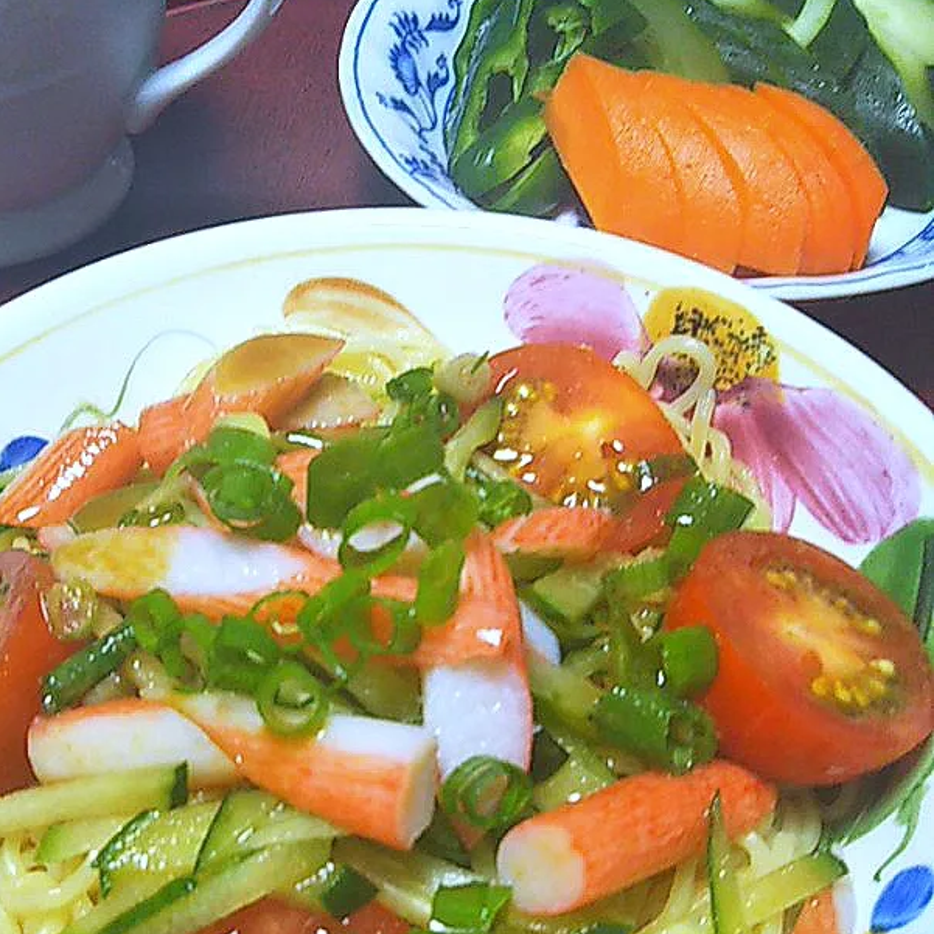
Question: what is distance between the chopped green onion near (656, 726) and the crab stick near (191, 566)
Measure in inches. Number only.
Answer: 3.2

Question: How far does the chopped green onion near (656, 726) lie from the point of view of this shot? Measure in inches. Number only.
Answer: 13.8

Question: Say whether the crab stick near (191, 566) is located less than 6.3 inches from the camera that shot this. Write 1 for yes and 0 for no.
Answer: 0

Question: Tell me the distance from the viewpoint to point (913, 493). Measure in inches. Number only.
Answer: 15.1

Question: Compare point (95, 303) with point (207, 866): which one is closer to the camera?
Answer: point (207, 866)

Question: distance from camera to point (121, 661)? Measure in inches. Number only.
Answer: 14.6

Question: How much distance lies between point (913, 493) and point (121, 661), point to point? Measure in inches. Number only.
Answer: 5.5

